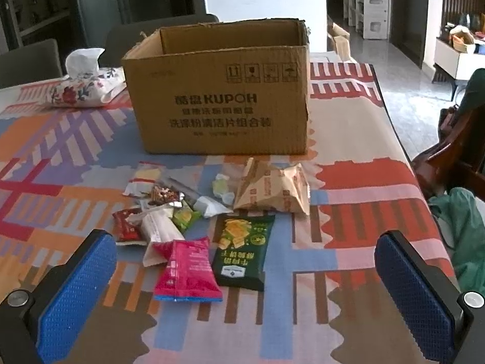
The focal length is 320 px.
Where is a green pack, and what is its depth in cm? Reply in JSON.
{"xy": [242, 251], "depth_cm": 27.7}
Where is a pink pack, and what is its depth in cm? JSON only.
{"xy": [188, 269], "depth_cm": 24.4}
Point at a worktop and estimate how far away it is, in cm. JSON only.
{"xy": [221, 363], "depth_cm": 19.6}
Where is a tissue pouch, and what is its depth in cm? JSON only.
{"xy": [83, 88], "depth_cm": 59.3}
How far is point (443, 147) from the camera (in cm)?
45.4
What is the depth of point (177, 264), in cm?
24.4
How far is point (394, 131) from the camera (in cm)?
45.8
